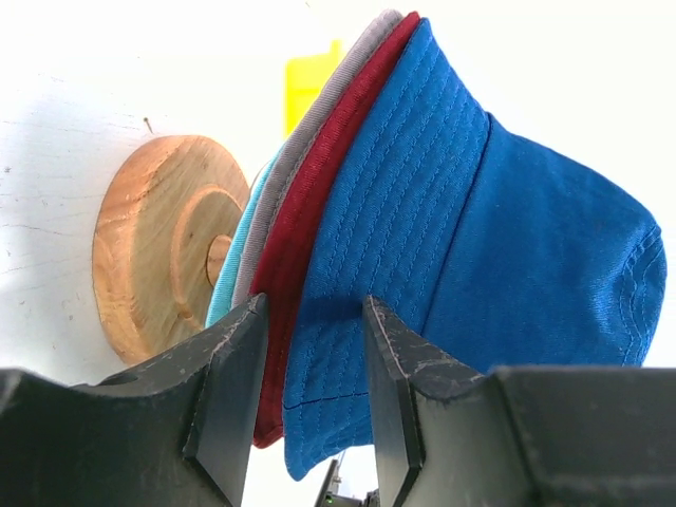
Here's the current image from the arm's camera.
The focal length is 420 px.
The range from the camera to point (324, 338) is 15.5 cm.
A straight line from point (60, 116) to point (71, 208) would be 4.0 cm long.
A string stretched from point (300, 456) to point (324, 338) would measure 5.9 cm.
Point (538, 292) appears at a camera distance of 17.1 cm.
